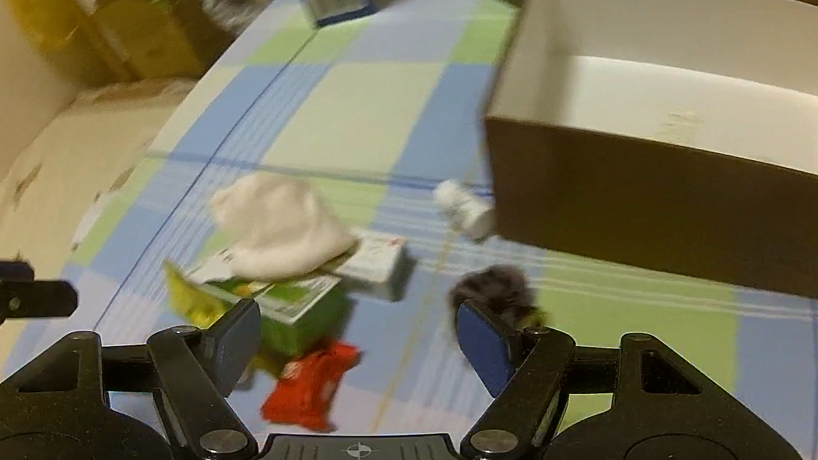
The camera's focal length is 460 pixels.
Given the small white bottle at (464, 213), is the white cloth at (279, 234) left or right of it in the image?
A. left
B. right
A

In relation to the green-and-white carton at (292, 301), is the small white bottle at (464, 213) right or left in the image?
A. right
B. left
A

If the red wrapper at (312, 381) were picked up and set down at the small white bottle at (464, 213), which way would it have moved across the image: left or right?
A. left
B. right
B

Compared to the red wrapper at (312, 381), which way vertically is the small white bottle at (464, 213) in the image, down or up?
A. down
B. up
B

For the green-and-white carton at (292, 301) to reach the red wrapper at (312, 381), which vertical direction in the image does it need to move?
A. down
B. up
A

